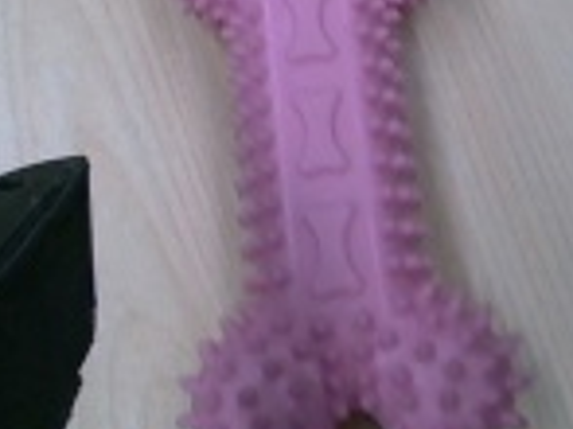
distance camera to the surface at (216,360) = 14.2 centimetres
the surface at (231,29) camera range = 15.8 centimetres
true distance the surface at (216,360) to the surface at (543,189) = 7.5 centimetres
depth reading for the surface at (290,134) = 14.8 centimetres
